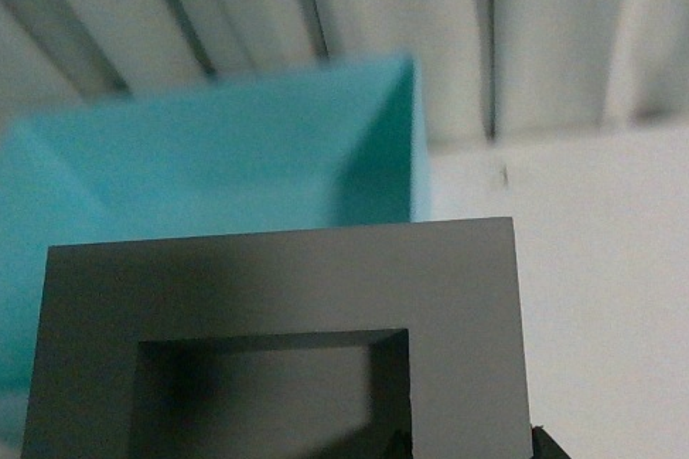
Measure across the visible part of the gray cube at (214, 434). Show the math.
Real span ≈ 8.3 cm
Opposite edges: (26, 434), (529, 434)
Span in the image = 529 - 26 = 503 px
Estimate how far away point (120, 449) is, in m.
0.09
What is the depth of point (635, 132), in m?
0.44
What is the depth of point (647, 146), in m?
0.43
